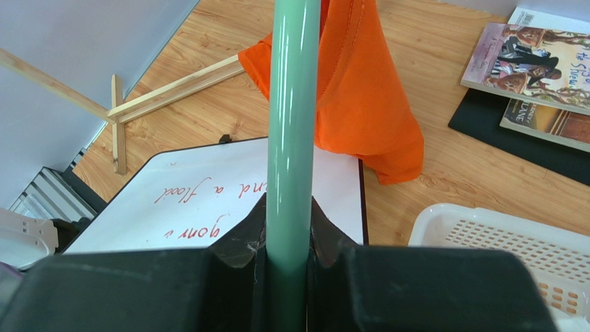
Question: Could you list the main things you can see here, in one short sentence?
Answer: There is a green pole, an orange cloth, a white board with red handwriting, a wooden stand, some books or magazines, a white basket and a black gripper on a wood surface.

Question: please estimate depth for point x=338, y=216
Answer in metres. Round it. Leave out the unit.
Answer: 0.35

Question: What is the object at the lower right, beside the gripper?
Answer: A white plastic basket with holes

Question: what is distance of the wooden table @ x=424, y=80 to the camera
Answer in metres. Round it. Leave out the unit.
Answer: 0.54

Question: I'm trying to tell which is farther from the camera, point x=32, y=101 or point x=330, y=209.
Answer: point x=32, y=101

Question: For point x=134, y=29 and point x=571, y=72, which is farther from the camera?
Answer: point x=134, y=29

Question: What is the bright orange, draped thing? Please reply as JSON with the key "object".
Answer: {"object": "cloth"}

